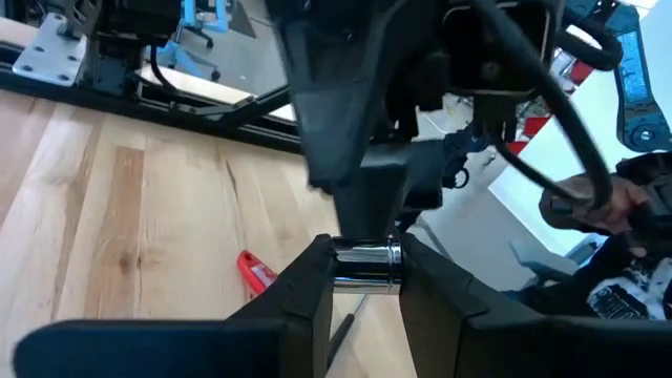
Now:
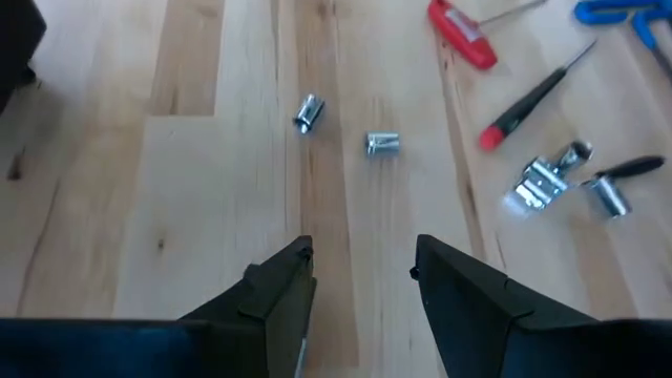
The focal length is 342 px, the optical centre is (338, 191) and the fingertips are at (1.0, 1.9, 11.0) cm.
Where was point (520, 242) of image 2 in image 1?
out of view
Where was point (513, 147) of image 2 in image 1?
out of view
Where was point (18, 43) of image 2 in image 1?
out of view
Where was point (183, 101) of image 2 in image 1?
out of view
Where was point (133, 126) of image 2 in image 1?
out of view
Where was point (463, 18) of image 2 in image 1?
[266, 271]
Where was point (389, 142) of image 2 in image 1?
out of view
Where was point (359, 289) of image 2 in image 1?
out of view
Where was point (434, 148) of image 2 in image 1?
out of view
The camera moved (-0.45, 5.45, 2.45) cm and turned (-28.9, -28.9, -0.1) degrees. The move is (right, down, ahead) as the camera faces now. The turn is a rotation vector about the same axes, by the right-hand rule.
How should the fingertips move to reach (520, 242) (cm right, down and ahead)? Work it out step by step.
In image 1: out of view, so can't triangulate
Depth: about 22.0 cm
Right of the camera = (x - centre x) * depth / focal length = (520 - 338) * 22.0 / 342 = 11.7 cm
Down from the camera = (y - centre y) * depth / focal length = (242 - 191) * 22.0 / 342 = 3.3 cm
Offset = (right, down, depth) - fingertips = (11.7, 3.3, 22.0) - (1.0, 1.9, 11.0) = (10.7, 1.4, 11.0) cm
Between the fingers? no
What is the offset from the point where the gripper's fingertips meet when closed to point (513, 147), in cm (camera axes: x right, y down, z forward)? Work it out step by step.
In image 1: out of view, so can't triangulate
Depth: about 24.7 cm
Right of the camera: about 12.8 cm
Down from the camera: about -3.2 cm
Offset = (right, down, depth) - fingertips = (12.8, -3.2, 24.7) - (1.0, 1.9, 11.0) = (11.8, -5.1, 13.7) cm
Between the fingers? no
